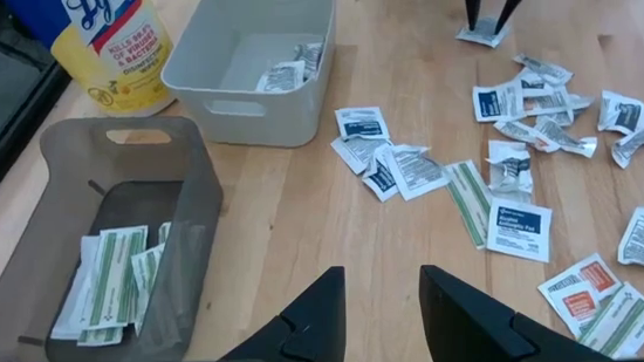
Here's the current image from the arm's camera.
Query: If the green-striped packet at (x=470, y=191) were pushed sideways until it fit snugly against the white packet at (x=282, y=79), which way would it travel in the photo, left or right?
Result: left
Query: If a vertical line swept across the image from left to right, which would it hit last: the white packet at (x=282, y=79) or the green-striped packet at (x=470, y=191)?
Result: the green-striped packet
